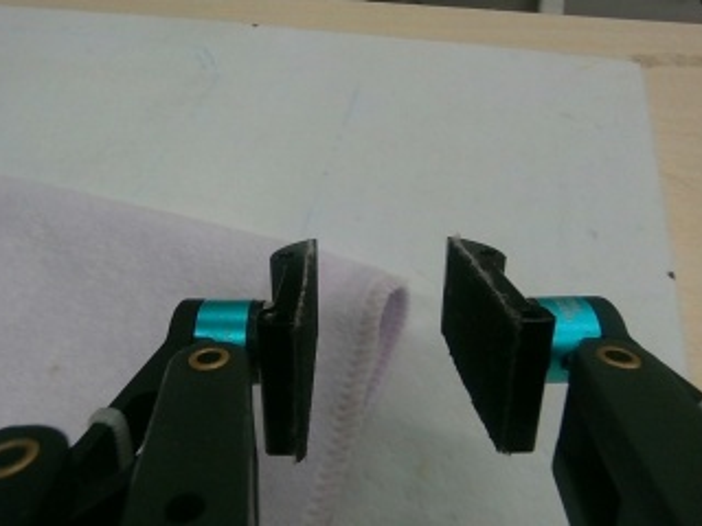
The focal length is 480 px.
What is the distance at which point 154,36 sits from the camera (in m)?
0.258

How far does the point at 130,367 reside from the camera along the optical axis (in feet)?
0.466

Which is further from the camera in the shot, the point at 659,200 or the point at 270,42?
the point at 270,42

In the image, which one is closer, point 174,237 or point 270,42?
point 174,237

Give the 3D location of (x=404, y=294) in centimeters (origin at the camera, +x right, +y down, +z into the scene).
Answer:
(1.7, 1.0, 15.4)

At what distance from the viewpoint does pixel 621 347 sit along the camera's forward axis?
0.242ft

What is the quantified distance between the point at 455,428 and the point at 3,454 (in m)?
0.106

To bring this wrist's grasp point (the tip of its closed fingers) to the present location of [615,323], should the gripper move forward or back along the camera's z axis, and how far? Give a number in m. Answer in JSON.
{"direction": "back", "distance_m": 0.032}

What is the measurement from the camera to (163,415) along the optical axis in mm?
58

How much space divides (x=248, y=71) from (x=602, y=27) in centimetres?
18.3

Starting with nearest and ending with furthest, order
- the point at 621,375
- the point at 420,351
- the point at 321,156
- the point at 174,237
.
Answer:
the point at 621,375 < the point at 420,351 < the point at 174,237 < the point at 321,156

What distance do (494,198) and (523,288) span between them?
4.0 centimetres

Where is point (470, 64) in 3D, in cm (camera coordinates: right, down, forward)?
(5.7, -9.6, 23.1)

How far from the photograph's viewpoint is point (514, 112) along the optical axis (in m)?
0.209

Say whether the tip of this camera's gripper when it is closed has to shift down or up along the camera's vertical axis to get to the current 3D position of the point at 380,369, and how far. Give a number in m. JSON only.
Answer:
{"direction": "down", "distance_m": 0.023}

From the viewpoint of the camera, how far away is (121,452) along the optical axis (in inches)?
2.48

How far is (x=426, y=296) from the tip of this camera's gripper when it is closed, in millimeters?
47

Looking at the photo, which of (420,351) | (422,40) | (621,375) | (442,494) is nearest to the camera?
(621,375)

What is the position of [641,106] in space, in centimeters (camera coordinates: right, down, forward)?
(12.6, -6.8, 21.0)

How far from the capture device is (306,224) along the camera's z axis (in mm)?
174

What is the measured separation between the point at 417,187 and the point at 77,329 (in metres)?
0.130

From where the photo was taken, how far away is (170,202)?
0.182 metres

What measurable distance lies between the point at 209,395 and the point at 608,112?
212 mm

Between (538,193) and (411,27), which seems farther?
(411,27)

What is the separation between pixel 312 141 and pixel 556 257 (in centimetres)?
10.6

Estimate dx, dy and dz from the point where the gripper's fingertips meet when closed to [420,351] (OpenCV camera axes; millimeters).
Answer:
(16, 18, 31)

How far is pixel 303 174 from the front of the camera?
190 millimetres
